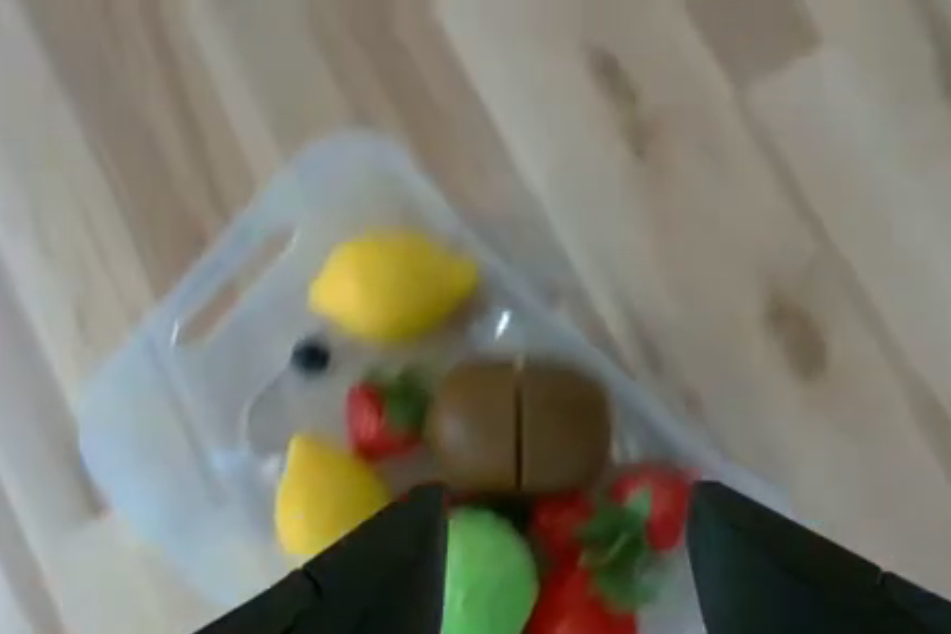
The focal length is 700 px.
> How far left or right should I steer the arm to line up with the brown kiwi seen at x=517, y=425?
1.1 cm left
> Advance the TCP 7 cm along its approach direction: would it remain short of the brown kiwi seen at x=517, y=425?
A: No
B: Yes
B
